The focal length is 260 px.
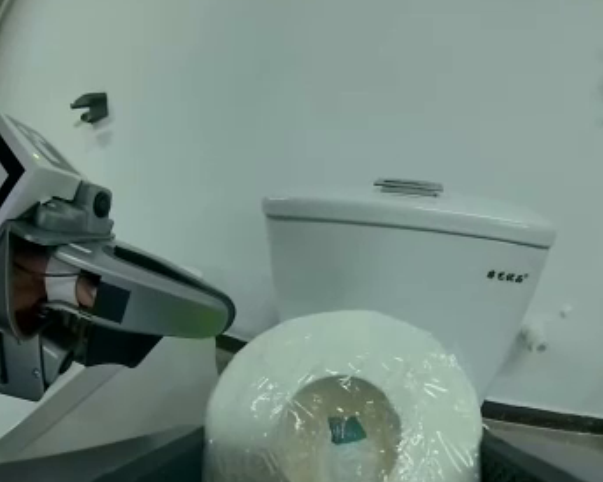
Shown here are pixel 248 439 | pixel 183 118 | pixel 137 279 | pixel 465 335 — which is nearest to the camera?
pixel 248 439

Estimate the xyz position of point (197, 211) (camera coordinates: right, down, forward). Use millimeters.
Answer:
(-357, -108, 912)

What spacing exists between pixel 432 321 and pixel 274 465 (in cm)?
30.5

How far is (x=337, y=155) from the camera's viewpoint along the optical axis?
645mm

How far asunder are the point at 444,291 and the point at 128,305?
0.999ft

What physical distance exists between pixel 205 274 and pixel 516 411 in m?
1.227

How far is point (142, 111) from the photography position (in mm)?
889

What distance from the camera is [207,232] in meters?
0.925

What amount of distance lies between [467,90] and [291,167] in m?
0.447

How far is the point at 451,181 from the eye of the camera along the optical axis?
540mm

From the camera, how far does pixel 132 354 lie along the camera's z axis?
0.535 feet

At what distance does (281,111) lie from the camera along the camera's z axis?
67.3cm

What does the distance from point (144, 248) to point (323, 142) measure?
93.7 centimetres

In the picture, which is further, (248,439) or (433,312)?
(433,312)

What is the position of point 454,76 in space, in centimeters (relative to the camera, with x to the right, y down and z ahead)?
(30.1, -35.9, 47.4)

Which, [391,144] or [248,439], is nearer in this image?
[248,439]

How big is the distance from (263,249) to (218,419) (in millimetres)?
778

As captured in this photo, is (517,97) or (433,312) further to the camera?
(517,97)

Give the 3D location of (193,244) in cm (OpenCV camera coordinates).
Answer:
(-40.1, 0.5, 97.9)

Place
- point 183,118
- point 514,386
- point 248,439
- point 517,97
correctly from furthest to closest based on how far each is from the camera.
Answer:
point 183,118
point 514,386
point 517,97
point 248,439

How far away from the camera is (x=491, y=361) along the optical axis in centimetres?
27.8

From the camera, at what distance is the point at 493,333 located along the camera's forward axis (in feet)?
0.882

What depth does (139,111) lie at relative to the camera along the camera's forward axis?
2.949 ft
